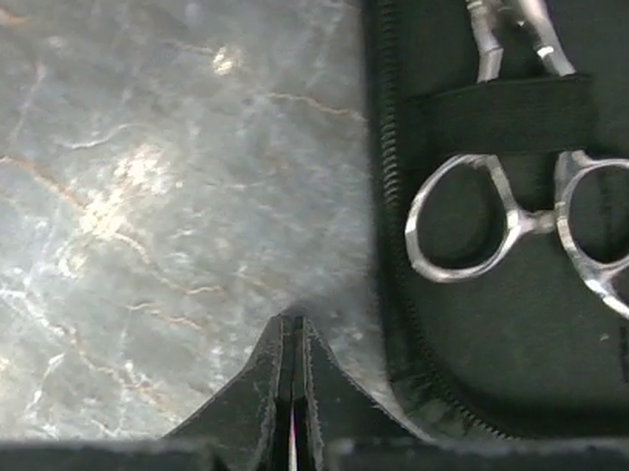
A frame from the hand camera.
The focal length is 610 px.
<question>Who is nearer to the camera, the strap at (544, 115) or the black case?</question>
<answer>the strap</answer>
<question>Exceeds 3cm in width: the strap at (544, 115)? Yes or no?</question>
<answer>no</answer>
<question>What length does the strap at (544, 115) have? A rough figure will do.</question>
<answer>4cm</answer>
